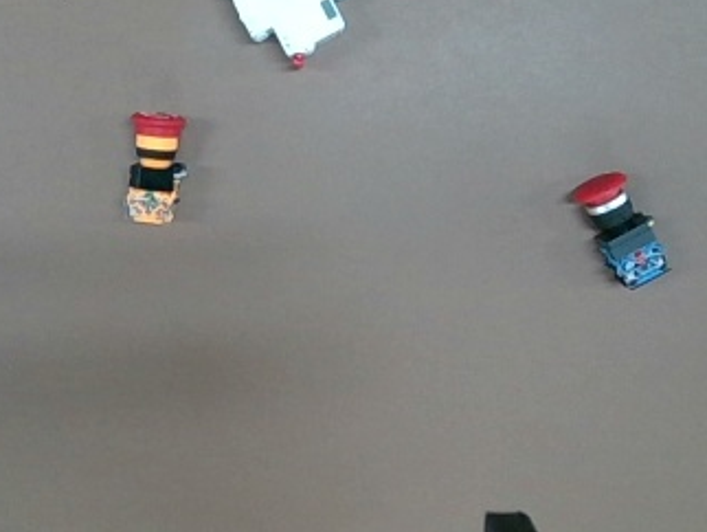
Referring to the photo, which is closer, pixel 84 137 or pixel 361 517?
pixel 84 137

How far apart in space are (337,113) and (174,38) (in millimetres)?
129

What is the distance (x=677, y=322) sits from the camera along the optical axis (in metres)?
0.646

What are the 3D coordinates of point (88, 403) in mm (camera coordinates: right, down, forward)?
(-202, 104, 641)

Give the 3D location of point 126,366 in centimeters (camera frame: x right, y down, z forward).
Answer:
(-17.2, 7.5, 63.7)

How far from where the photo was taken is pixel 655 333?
647mm

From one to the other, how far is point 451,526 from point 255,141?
0.328 m

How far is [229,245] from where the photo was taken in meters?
0.625

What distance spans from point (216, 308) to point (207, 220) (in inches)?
2.61

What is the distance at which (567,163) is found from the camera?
2.048 ft

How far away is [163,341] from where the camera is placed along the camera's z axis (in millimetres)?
635

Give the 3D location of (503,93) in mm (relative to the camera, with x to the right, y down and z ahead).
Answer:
(107, -125, 614)

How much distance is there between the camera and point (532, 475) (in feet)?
2.173

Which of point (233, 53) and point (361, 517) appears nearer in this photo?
point (233, 53)

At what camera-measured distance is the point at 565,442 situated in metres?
0.659

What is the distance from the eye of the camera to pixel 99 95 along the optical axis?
603 millimetres

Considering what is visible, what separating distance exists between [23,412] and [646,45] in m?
0.535

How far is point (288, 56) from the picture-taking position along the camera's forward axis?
0.576 meters

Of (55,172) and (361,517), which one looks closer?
(55,172)

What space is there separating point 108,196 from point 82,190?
0.020m

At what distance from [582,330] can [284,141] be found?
261mm
